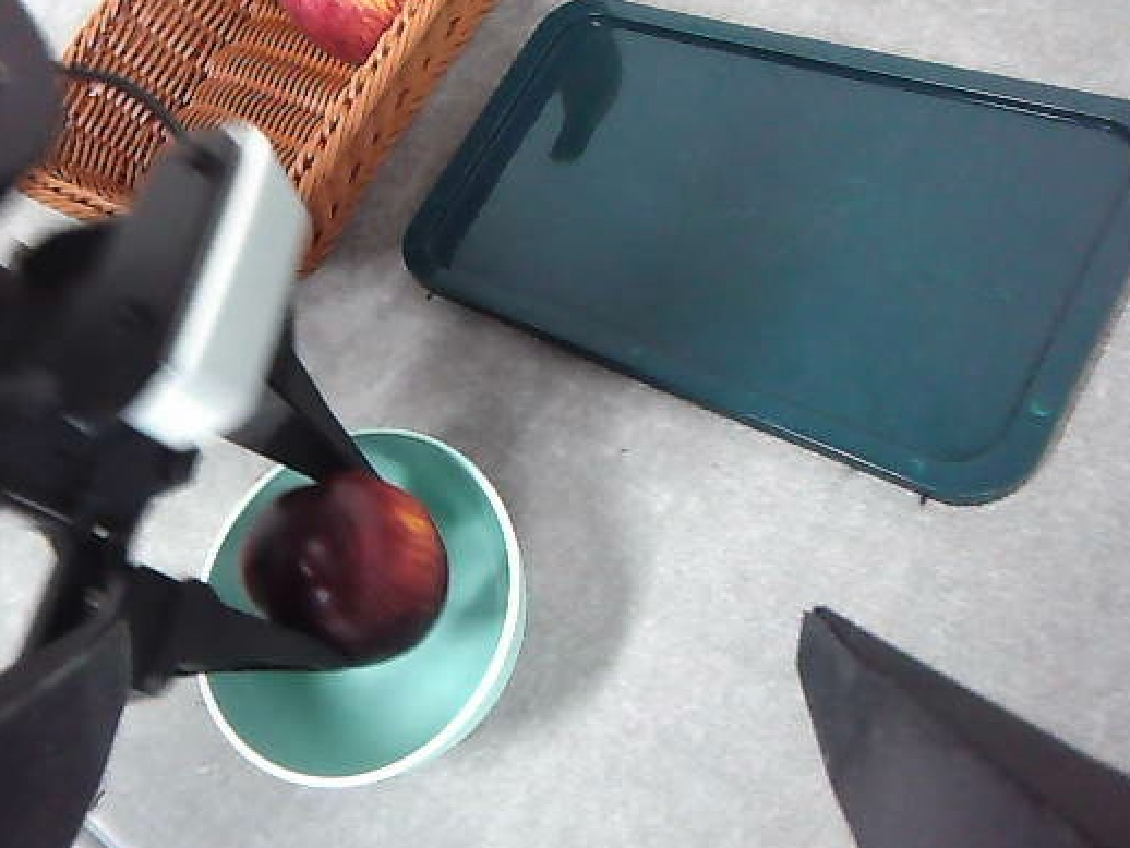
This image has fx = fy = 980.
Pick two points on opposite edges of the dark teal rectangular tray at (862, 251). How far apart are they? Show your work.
Real size ≈ 26.7 cm
Edge pixels: (503, 87), (1102, 328)
Size in the image = √((1102 − 503)² + (328 − 87)²) = 646 px
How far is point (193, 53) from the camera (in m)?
0.537
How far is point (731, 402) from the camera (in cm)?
36.0
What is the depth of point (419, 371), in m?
0.422
